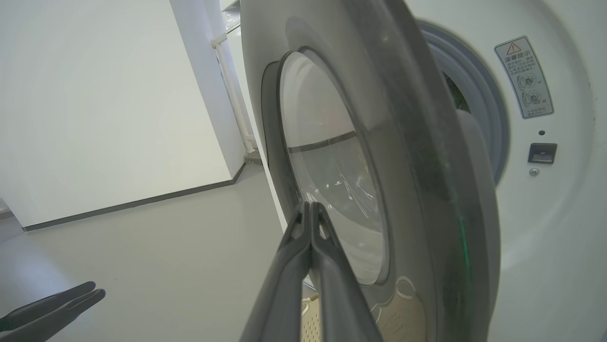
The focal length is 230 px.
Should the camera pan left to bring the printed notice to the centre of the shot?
no
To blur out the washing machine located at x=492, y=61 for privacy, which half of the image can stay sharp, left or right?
left
